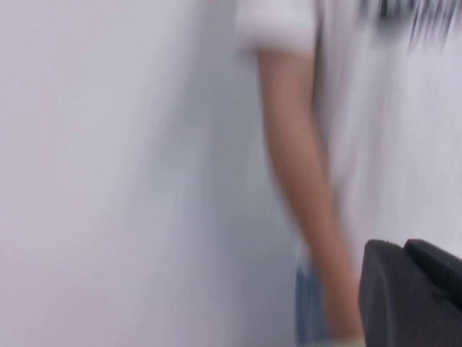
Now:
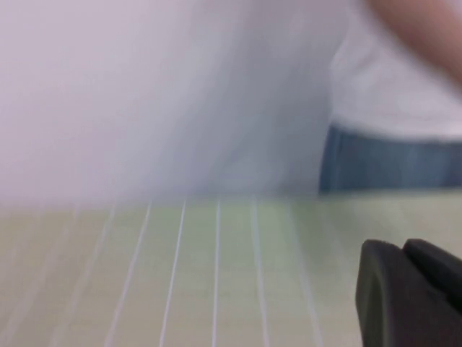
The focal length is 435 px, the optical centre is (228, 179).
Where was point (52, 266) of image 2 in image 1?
out of view
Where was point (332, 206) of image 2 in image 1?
out of view
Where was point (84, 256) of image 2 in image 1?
out of view
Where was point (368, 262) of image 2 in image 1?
on the gripper
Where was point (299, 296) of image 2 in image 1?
out of view
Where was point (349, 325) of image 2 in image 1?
out of view
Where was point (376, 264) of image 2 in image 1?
on the gripper
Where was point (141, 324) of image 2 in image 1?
out of view
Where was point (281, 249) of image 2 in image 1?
out of view
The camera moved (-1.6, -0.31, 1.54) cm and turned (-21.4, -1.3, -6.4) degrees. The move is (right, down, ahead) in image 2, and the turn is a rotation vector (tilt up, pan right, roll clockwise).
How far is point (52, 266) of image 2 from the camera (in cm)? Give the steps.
Same point in image 1: out of view, so can't triangulate
Depth ≈ 51.7 cm
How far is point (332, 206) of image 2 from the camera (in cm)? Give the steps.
Same point in image 1: out of view, so can't triangulate
Depth ≈ 55.0 cm
